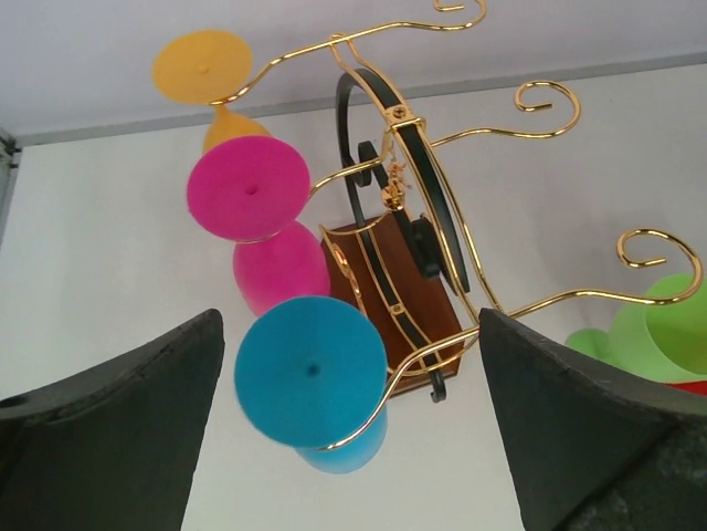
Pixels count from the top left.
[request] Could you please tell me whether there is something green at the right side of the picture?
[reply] Yes, there is.
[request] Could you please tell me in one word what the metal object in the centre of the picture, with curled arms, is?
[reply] Rack
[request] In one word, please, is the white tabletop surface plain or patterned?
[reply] Plain
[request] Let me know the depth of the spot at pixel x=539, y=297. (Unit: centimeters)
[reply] 51.7
